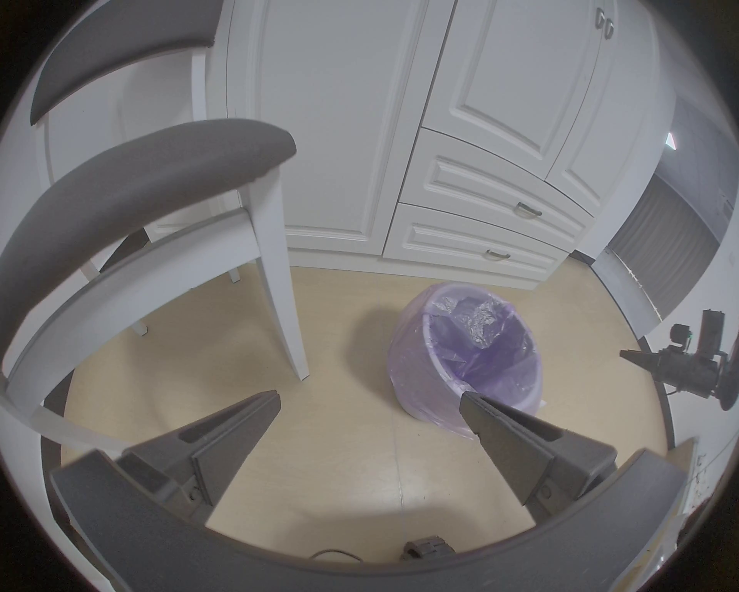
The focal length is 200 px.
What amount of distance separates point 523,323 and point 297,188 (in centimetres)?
56.4

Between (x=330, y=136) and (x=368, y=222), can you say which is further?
(x=368, y=222)

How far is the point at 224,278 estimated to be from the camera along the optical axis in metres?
0.543

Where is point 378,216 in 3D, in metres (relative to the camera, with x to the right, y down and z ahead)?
(0.023, -0.209, 0.497)

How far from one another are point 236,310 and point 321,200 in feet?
1.205

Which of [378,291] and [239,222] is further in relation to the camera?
[378,291]

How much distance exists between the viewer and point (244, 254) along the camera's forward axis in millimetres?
139

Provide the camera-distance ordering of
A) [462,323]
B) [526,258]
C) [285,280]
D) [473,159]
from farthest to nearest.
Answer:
[526,258], [473,159], [462,323], [285,280]

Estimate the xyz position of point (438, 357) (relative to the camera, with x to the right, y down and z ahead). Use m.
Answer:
(0.090, 0.080, 0.247)

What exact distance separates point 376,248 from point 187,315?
58.3 centimetres

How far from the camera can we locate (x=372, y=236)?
1.791ft

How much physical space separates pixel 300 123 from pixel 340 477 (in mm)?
704

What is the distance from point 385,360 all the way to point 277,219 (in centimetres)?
42.2

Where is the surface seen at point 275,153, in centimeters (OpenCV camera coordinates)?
(-5.4, -8.2, 9.3)

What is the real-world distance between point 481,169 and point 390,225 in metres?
0.277

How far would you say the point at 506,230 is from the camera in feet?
1.752

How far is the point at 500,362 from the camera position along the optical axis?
31.7 cm

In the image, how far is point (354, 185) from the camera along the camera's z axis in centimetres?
42.8

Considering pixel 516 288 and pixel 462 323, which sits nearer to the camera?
pixel 462 323

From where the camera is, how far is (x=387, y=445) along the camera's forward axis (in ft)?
1.175

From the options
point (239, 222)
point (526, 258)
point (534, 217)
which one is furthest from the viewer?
point (526, 258)

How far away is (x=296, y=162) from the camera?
1.222ft

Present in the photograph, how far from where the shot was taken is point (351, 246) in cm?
57.0
